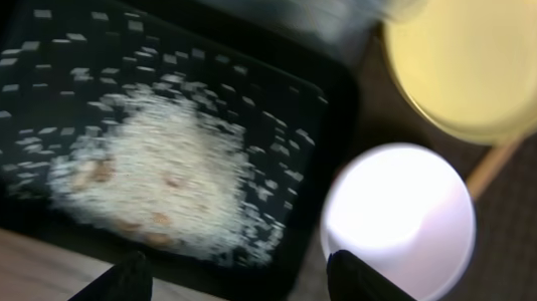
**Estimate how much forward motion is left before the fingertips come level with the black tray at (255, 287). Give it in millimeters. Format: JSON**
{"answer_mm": 111}

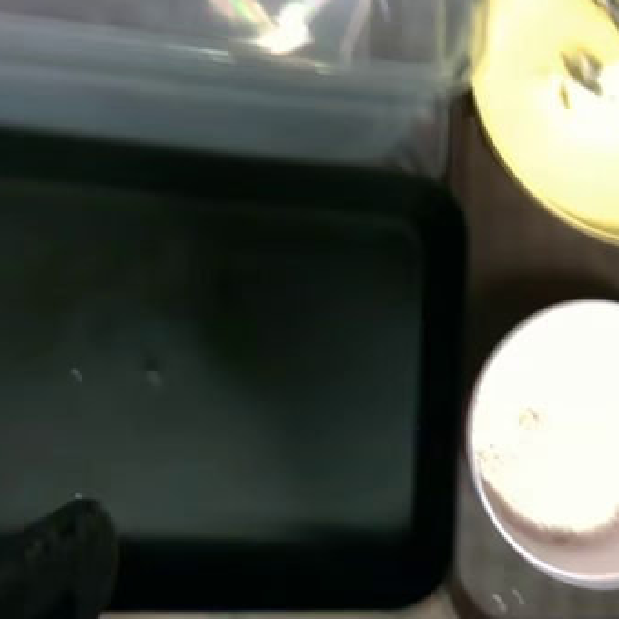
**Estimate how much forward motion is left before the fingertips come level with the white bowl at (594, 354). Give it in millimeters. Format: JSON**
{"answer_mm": 188}

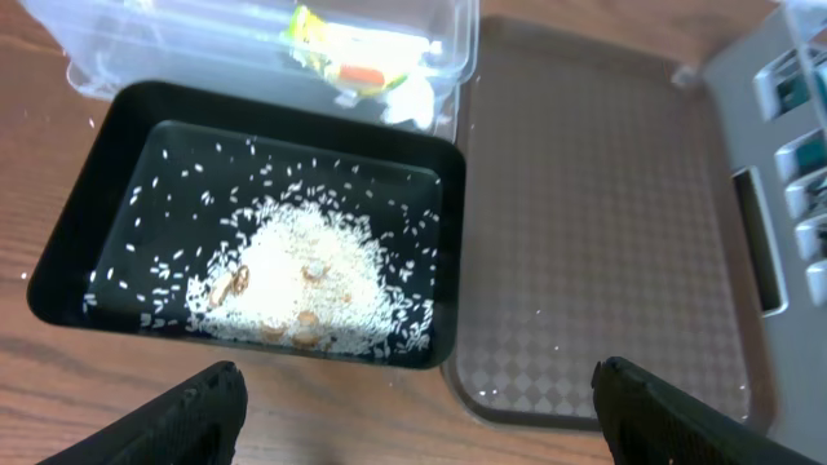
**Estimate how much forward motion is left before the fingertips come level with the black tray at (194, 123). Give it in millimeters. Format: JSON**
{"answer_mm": 282}

